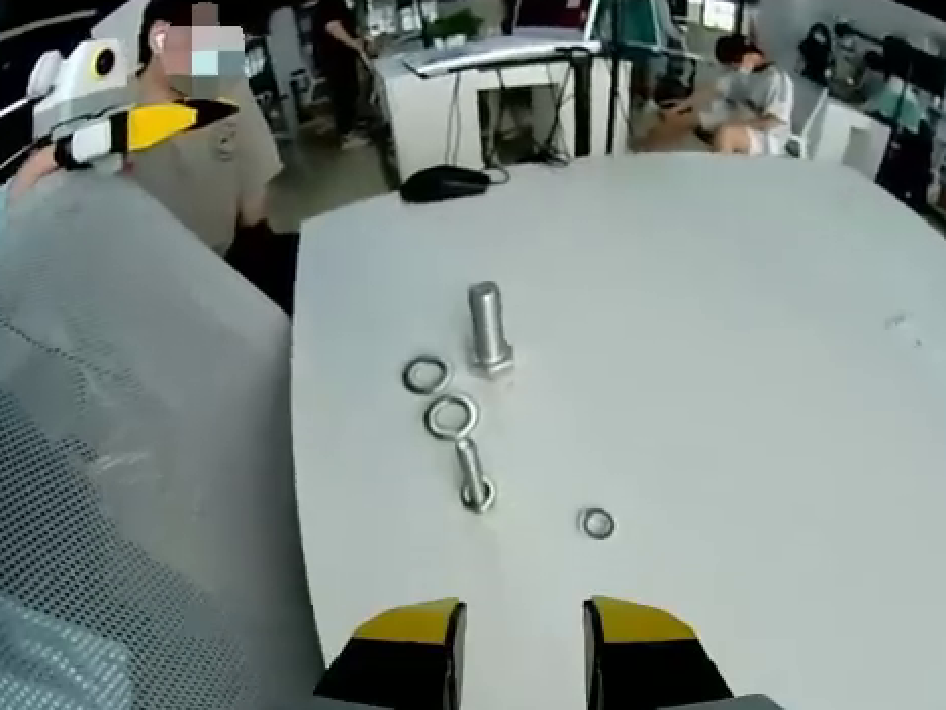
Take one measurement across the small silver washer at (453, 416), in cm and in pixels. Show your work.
Actual size ~ 3.4 cm
Endpoints: (425, 416), (478, 416)
Size in the image = 478 - 425 = 53 px
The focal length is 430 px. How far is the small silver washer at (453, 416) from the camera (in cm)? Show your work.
Distance = focal length * actual size / size in the image = 430 * 3.4 / 53 = 27.6 cm
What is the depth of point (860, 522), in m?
0.206
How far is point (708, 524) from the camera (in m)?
0.219
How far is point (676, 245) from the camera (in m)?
0.392
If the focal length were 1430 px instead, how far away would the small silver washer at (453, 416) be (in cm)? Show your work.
Distance = focal length * actual size / size in the image = 1430 * 3.4 / 53 = 91.7 cm
